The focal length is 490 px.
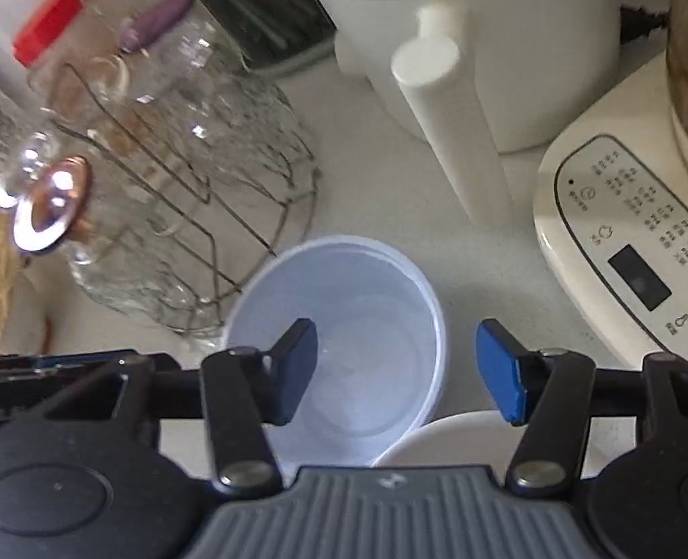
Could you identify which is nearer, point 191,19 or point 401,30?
point 401,30

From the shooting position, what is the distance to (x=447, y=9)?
0.569 feet

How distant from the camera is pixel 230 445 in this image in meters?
0.067

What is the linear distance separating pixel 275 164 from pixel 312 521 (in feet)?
0.967

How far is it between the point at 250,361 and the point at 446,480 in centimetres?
5.3

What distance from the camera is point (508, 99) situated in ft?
0.734

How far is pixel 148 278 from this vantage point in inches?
10.54

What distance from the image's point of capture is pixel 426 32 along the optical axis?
0.178m

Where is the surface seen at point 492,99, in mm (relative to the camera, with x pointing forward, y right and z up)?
(225, 73, 88)

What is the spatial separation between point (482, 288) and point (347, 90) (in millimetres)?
192

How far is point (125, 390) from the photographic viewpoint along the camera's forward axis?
0.081 meters

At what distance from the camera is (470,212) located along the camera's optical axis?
240 mm

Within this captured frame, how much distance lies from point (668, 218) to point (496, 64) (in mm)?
106

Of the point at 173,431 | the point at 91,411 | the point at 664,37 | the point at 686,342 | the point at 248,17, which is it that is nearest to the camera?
the point at 91,411

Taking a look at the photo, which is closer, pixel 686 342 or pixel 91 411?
pixel 91 411

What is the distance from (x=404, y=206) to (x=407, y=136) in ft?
0.174

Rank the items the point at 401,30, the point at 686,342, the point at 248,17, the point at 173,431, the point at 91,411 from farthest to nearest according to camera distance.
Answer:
the point at 248,17, the point at 173,431, the point at 401,30, the point at 686,342, the point at 91,411

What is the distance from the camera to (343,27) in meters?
0.237

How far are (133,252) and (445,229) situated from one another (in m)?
0.176

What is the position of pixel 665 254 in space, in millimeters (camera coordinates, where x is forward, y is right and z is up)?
(183, 138, 7)

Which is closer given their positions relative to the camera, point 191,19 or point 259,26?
point 191,19

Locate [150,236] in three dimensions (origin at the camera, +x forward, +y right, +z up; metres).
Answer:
(0.261, -0.108, 0.021)

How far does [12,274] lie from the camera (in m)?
0.344
